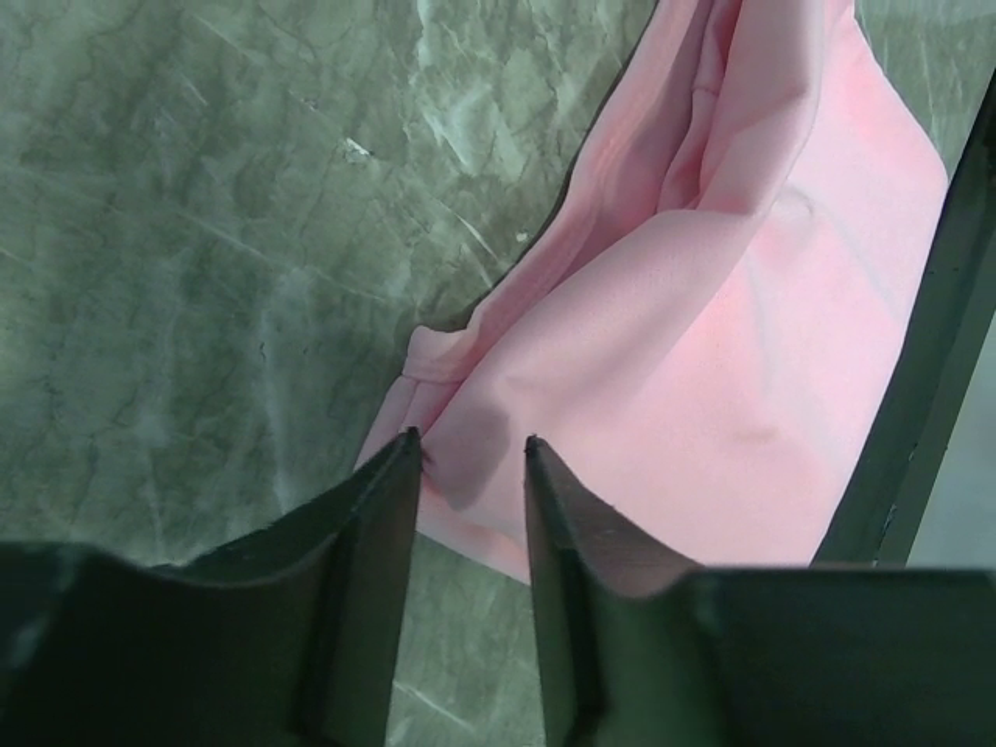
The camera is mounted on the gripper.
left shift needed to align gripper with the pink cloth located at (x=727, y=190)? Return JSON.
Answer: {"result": false}
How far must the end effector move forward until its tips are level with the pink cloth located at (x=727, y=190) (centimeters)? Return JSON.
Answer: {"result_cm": 5.3}
